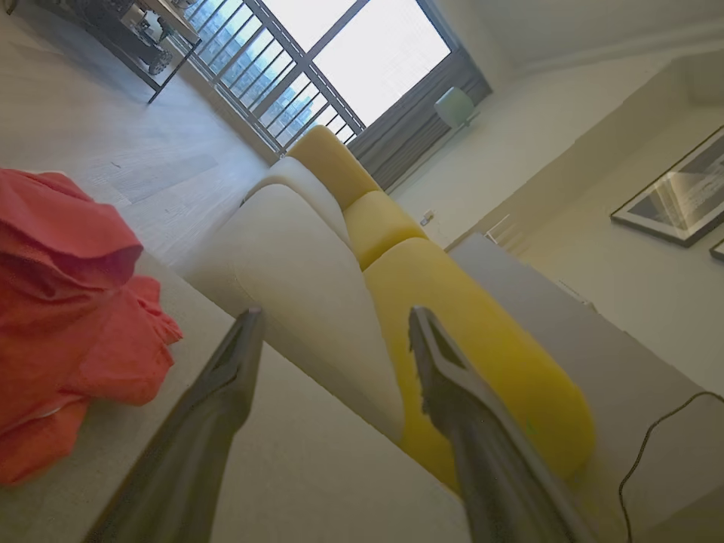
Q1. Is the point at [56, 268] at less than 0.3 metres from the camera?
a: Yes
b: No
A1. a

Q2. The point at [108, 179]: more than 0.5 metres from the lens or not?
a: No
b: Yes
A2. b

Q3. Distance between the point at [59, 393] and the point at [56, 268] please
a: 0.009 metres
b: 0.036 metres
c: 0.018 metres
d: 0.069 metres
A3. d

